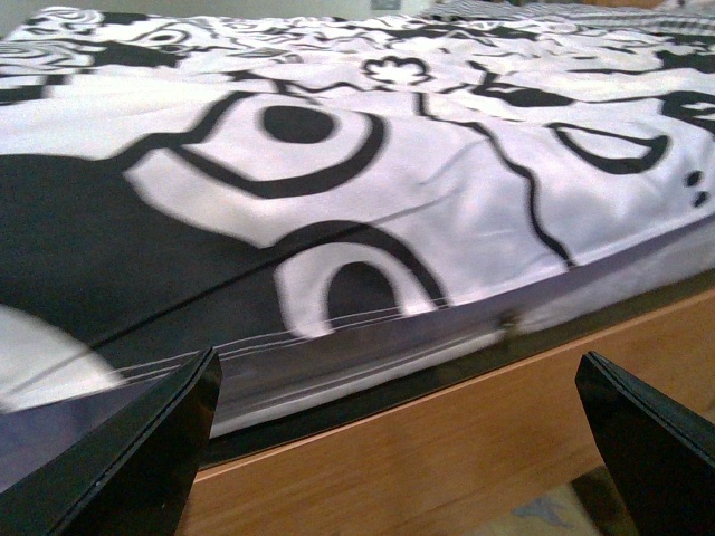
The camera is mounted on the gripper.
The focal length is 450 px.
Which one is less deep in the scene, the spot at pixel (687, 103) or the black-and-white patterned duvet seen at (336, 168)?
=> The black-and-white patterned duvet seen at (336, 168).
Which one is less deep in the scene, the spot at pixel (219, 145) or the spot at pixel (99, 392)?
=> The spot at pixel (99, 392).
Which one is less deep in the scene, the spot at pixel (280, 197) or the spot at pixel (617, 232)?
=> The spot at pixel (280, 197).
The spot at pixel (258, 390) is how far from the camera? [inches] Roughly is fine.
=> Approximately 7 in.
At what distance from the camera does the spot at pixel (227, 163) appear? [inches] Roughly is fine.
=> It's roughly 7 in from the lens.
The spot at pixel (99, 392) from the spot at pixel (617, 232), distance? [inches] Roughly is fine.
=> Best guess: 9 in.
